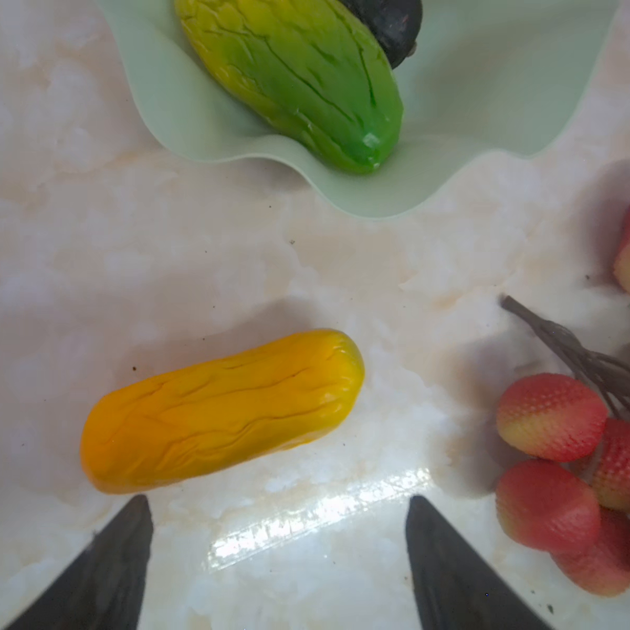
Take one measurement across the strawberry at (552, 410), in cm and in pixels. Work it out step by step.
True size ≈ 3.5 cm
Edge pixels: (540, 457), (561, 375)
Apparent size = √((561 − 540)² + (457 − 375)²) = 85 px
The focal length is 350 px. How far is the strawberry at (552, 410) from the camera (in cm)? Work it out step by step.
Depth = focal length × true size / apparent size = 350 × 3.5 / 85 = 14.4 cm
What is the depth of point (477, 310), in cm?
19.2
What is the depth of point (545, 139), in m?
0.137
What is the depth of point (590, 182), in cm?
20.5
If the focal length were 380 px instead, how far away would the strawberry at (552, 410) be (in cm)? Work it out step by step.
Depth = focal length × true size / apparent size = 380 × 3.5 / 85 = 15.6 cm
